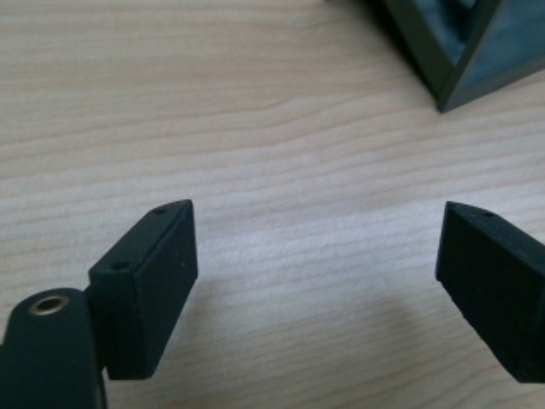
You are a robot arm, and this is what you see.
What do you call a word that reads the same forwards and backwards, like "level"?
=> A palindrome
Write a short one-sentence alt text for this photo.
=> A wrist-camera view looks down past black gripper fingers at a pale wooden surface.
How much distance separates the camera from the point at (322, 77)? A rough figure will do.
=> 16 cm
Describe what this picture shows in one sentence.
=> Two dark gripper jaws are held apart over a light wood-grain surface, with part of a dark-framed object visible in the top right corner.
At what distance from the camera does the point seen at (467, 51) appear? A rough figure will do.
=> 13 cm
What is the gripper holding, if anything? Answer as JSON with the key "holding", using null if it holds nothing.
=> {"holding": null}
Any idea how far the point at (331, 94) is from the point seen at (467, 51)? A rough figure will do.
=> 5 cm
